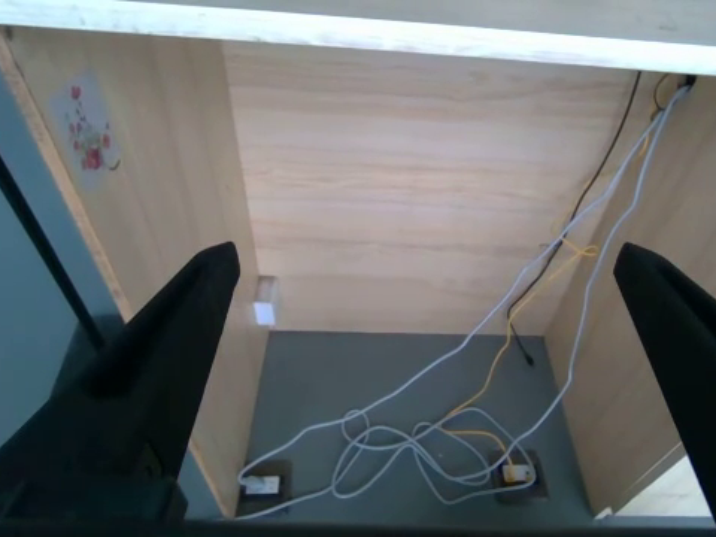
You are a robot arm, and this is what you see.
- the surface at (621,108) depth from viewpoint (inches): 32.6
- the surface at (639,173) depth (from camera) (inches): 34.2
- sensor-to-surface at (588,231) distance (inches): 40.0
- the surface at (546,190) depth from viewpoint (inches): 37.4
